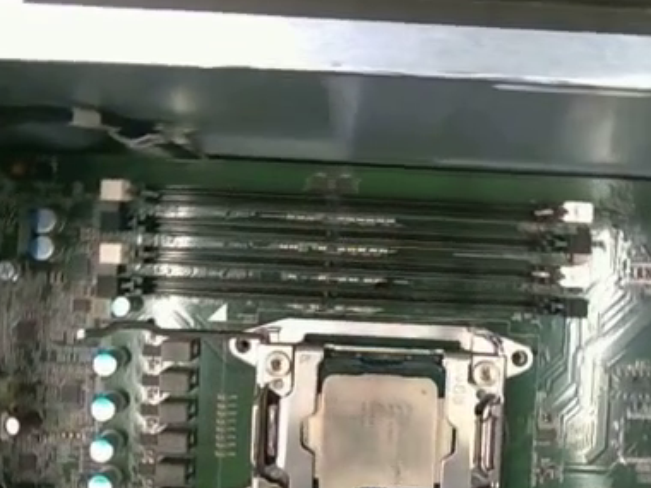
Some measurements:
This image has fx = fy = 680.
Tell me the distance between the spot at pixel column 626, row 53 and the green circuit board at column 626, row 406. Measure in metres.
0.179
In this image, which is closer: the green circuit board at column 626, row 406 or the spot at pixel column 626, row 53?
spot at pixel column 626, row 53
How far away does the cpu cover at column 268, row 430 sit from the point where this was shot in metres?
0.227
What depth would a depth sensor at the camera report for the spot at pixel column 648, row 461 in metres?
0.228
